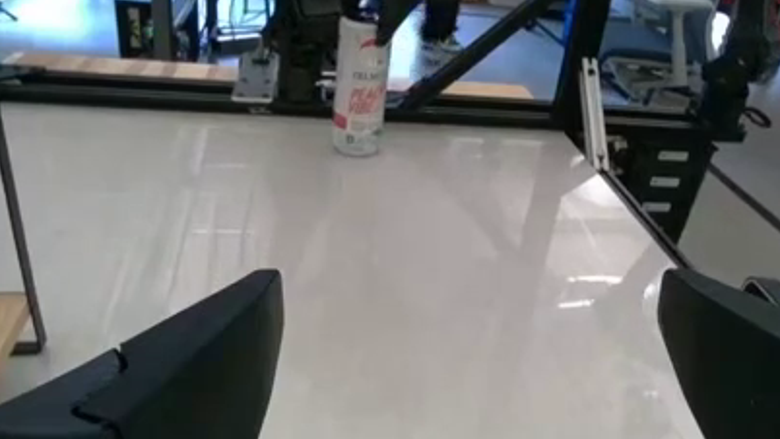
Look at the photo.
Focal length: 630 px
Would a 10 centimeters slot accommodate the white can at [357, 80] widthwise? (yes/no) yes
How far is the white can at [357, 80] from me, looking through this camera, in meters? The white can at [357, 80] sits about 0.708 meters away.
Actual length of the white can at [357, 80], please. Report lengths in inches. Around 6.3 inches long.
